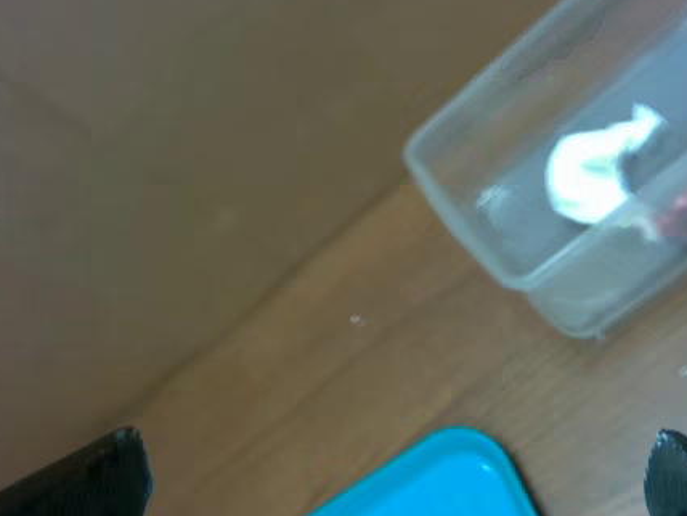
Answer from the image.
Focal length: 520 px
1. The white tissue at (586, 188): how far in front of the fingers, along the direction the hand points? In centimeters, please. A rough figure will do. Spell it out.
thirty centimetres
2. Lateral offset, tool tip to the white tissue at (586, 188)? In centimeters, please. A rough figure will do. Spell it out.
fourteen centimetres right
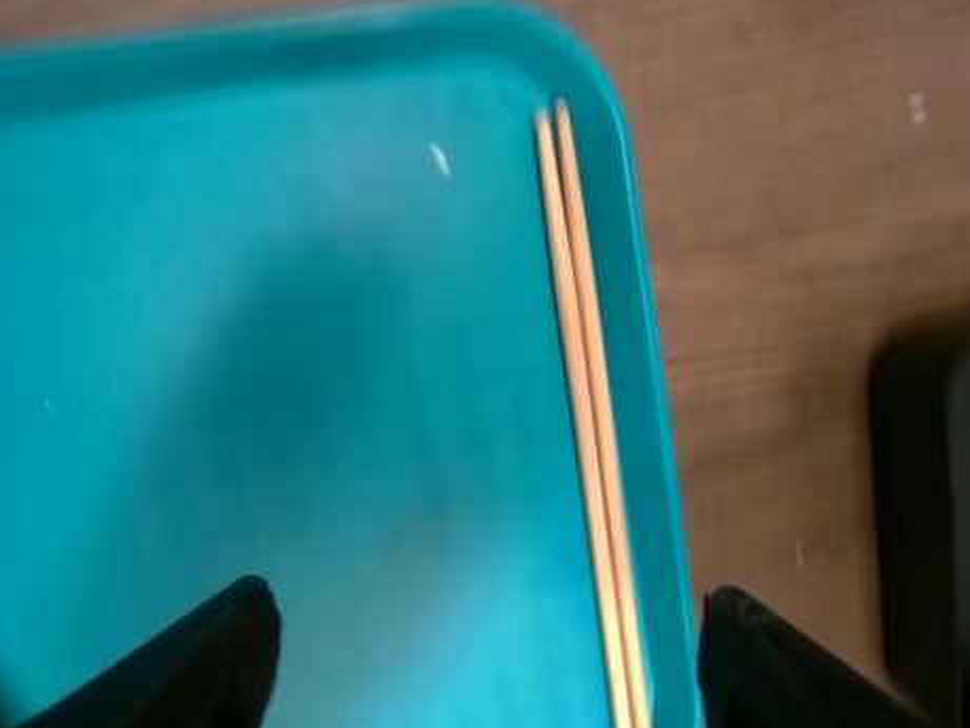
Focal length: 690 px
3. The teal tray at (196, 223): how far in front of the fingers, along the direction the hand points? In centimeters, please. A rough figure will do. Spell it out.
thirteen centimetres
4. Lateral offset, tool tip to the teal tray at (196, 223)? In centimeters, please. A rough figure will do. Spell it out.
nine centimetres left
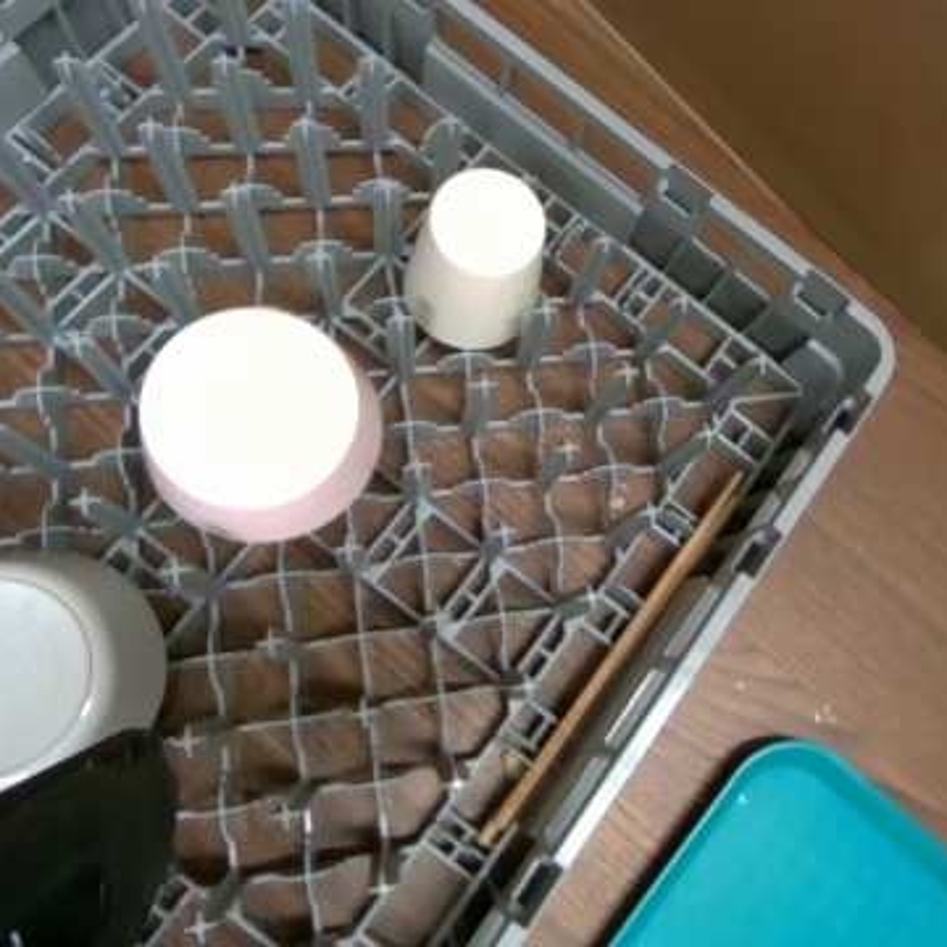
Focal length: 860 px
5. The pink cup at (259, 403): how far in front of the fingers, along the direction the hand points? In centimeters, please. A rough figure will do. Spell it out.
thirty centimetres
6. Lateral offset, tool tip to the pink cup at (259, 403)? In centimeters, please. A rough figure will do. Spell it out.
fifteen centimetres left
